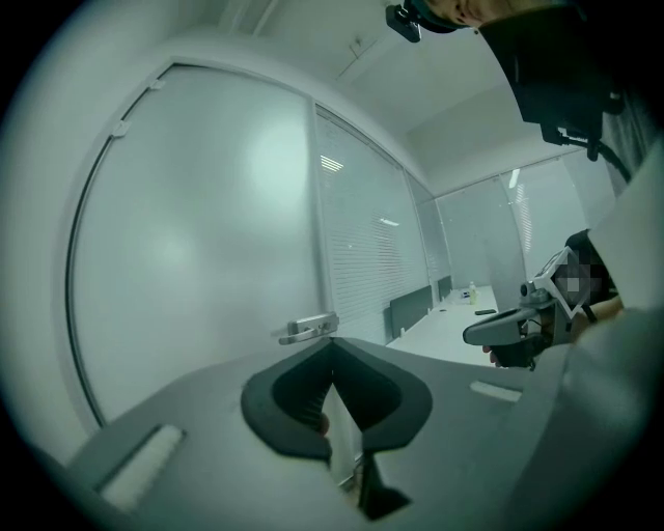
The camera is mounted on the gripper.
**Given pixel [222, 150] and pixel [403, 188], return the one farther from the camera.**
Pixel [403, 188]

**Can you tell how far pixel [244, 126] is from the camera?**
47.5 cm

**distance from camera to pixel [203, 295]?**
35.2 cm

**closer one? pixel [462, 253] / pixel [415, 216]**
Pixel [415, 216]

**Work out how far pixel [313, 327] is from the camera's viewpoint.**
49.1 cm

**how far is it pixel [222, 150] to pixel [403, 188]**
147.4 cm

